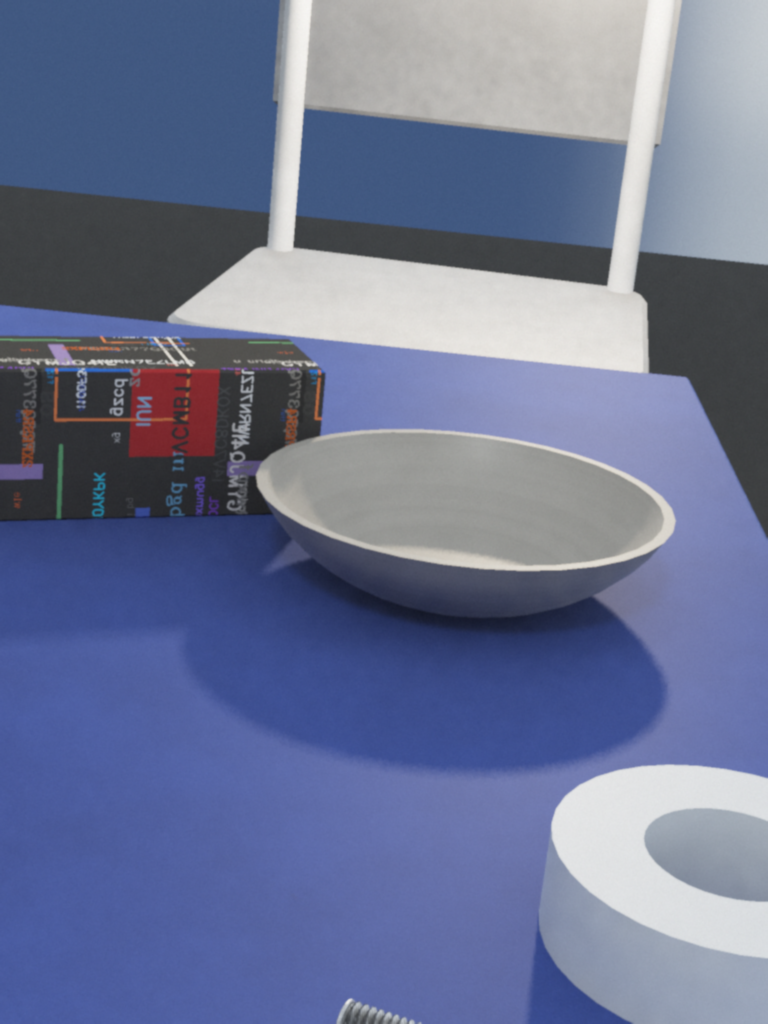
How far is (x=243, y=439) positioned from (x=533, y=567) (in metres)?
0.119

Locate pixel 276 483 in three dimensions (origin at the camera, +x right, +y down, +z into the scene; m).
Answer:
(-0.030, -0.008, 0.462)

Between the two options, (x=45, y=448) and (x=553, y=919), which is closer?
(x=553, y=919)

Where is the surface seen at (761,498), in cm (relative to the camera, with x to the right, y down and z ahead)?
(61.0, -2.2, 268.1)

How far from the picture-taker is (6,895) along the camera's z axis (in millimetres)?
299

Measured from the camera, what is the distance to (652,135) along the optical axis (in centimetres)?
175.0

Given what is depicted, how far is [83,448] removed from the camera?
0.476 meters

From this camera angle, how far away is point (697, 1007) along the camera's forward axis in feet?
0.902

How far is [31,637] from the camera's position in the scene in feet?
1.325

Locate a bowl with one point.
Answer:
[463, 519]

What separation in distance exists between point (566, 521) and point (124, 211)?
4266 millimetres

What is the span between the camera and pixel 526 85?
176.0 cm

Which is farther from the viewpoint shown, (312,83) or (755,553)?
(312,83)

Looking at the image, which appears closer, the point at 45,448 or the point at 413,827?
the point at 413,827

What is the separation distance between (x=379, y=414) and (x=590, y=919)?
1.154ft

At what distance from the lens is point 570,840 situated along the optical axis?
29.9cm

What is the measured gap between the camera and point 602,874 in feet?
0.949

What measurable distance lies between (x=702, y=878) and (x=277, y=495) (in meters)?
0.181
